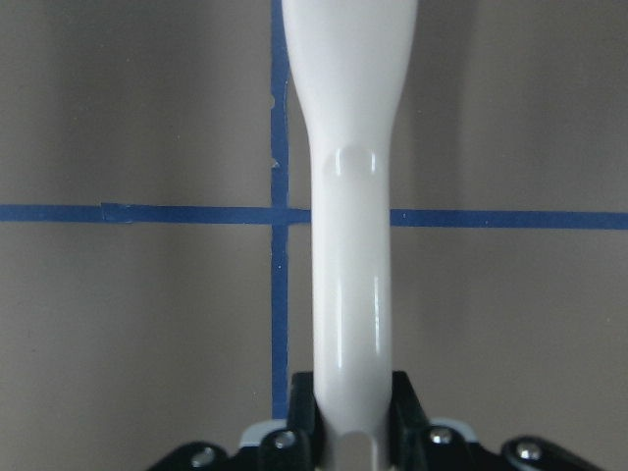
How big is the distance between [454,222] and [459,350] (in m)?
0.08

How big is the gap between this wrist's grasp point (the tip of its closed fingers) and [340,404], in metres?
0.03

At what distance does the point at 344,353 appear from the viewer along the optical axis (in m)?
0.13

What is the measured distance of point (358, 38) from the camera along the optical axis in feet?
0.42

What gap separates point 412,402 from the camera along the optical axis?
13.5 centimetres

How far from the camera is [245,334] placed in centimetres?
27.5

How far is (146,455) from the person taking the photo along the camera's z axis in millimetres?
293

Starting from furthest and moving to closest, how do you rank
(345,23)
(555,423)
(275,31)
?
(555,423), (275,31), (345,23)

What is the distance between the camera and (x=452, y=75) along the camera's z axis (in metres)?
0.24

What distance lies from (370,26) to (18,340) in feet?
0.91

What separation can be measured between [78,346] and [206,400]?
0.279 ft

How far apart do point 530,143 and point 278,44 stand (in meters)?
0.15

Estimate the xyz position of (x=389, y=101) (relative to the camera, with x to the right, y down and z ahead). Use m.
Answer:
(0.022, -0.040, 0.136)

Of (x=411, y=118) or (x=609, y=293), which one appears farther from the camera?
(x=609, y=293)

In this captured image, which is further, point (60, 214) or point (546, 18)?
point (60, 214)

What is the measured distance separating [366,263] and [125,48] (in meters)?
0.19

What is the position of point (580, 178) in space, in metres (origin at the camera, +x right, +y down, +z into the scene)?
(0.149, -0.033, 0.254)

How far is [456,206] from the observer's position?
0.26 metres

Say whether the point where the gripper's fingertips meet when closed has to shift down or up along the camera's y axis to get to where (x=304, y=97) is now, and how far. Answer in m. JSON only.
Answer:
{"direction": "up", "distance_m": 0.101}

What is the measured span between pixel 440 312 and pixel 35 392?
0.26 metres

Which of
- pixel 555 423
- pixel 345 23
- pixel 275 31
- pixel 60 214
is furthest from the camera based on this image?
pixel 555 423

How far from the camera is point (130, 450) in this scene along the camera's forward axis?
0.29m

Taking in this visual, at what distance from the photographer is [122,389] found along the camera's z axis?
283 millimetres

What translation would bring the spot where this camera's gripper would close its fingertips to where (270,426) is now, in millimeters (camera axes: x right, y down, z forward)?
(-40, 62, 126)

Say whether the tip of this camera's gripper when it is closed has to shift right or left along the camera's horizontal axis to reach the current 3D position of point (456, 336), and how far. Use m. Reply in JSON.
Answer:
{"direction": "right", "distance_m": 0.073}

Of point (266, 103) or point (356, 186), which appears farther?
point (266, 103)

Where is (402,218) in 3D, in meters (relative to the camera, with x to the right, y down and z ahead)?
(0.050, -0.011, 0.260)
